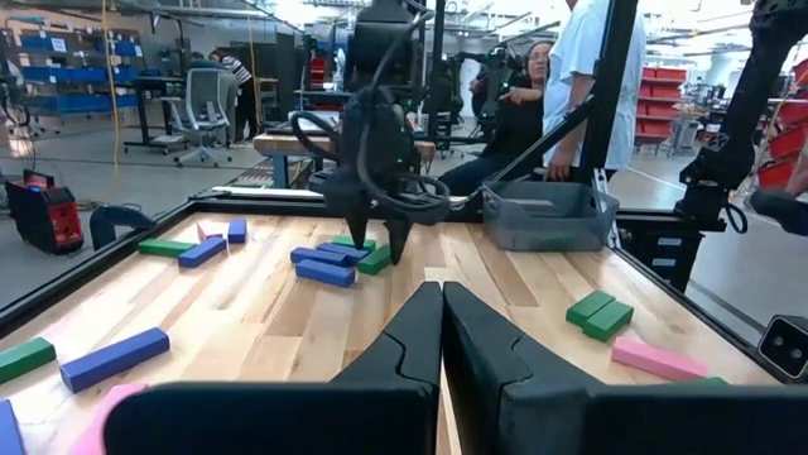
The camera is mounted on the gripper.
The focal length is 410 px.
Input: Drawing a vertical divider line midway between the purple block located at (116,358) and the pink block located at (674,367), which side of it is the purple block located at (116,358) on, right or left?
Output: Left
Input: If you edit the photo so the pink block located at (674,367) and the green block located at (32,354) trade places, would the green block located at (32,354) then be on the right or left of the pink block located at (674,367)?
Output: Right
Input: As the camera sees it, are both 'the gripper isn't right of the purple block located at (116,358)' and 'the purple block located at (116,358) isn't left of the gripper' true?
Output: No
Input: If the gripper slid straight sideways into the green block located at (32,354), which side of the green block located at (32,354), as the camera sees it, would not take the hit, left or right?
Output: Left
